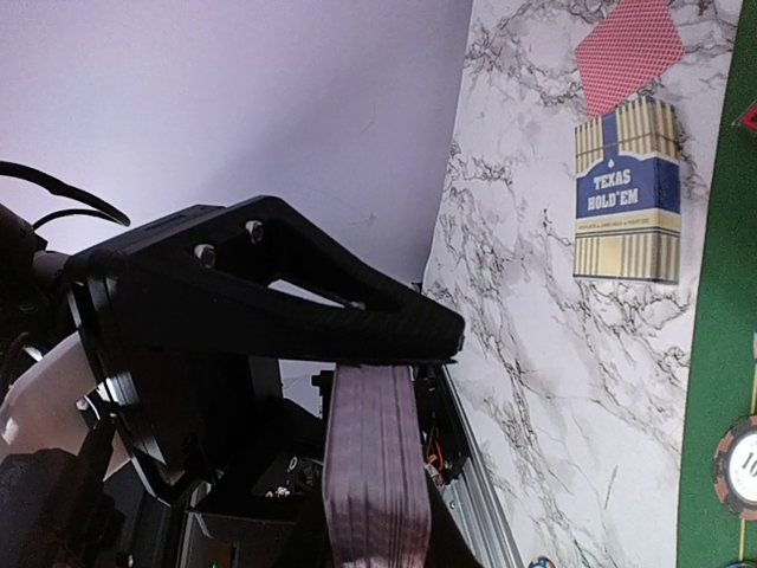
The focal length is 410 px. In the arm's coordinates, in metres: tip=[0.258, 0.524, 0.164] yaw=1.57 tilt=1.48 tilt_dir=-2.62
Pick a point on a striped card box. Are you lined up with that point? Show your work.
Striped card box: pixel (627, 189)
Going straight down, the gripper lands at: (723, 437)
Error right in the picture ≈ 0.013 m, after correcting for the viewing angle (in raw pixels, the point is left of the landing spot)
Error up in the picture ≈ 0.121 m
Picture right, in the arm's axes = (cos(yaw), sin(yaw)) = (cos(1.57), sin(1.57)) = (0.001, 1.000)
Picture up, in the arm's axes = (-sin(yaw), cos(yaw)) = (-1.000, 0.001)
Move = error right × picture right + error up × picture up = 0.013 × (0.001, 1.000) + 0.121 × (-1.000, 0.001) = (-0.121, 0.013) m
New position = tip + move = (0.258, 0.524) + (-0.121, 0.013) = (0.137, 0.537) m
Length of the move = √((-0.121)² + 0.013²) = 0.122 m
Lined up (within 0.02 m)? 0.122 ≥ 0.02, so no
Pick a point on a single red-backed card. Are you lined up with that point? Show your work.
Single red-backed card: pixel (627, 42)
Going straight down, the gripper lands at: (723, 437)
Error right in the picture ≈ 0.064 m, after correcting for the viewing angle (in raw pixels, the point is left of the landing spot)
Error up in the picture ≈ 0.204 m
Picture right, in the arm's axes = (cos(yaw), sin(yaw)) = (cos(1.57), sin(1.57)) = (0.001, 1.000)
Picture up, in the arm's axes = (-sin(yaw), cos(yaw)) = (-1.000, 0.001)
Move = error right × picture right + error up × picture up = 0.064 × (0.001, 1.000) + 0.204 × (-1.000, 0.001) = (-0.204, 0.064) m
New position = tip + move = (0.258, 0.524) + (-0.204, 0.064) = (0.054, 0.588) m
Length of the move = √((-0.204)² + 0.064²) = 0.214 m
Lined up (within 0.02 m)? 0.214 ≥ 0.02, so no
